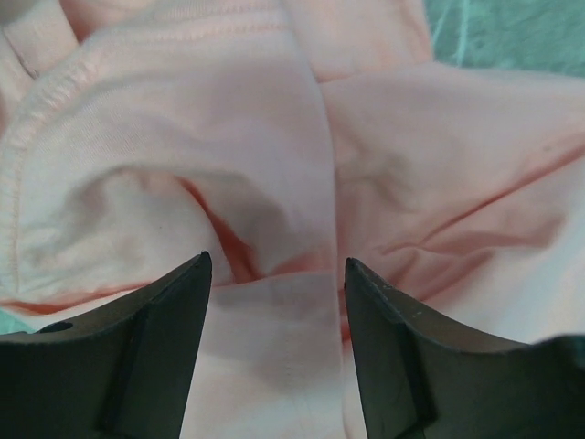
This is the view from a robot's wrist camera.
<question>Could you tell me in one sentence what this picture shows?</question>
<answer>Two dark gripper fingers are held over a crumpled, pale peach-pink piece of fabric lying on a greenish surface.</answer>
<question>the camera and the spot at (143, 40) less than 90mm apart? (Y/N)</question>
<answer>N.</answer>
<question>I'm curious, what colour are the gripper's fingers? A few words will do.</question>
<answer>Black or very dark grey</answer>
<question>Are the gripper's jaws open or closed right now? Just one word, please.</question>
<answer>Open</answer>
